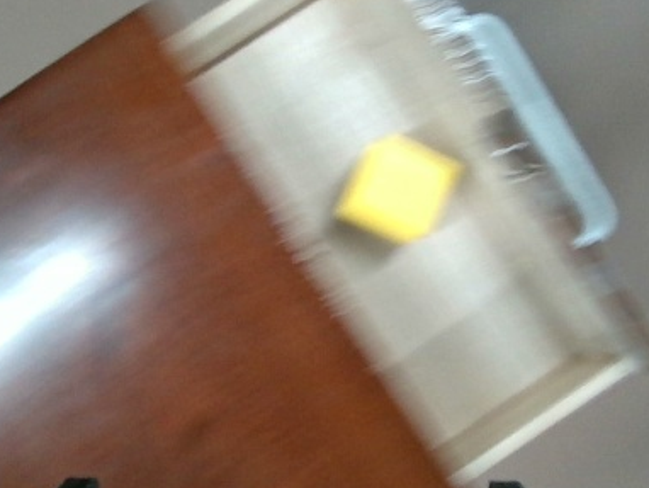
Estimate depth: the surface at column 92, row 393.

0.357 m

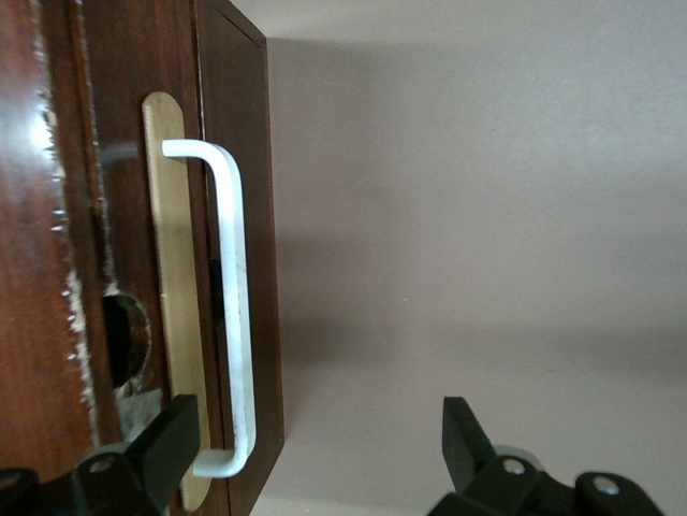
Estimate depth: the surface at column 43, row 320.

0.142 m

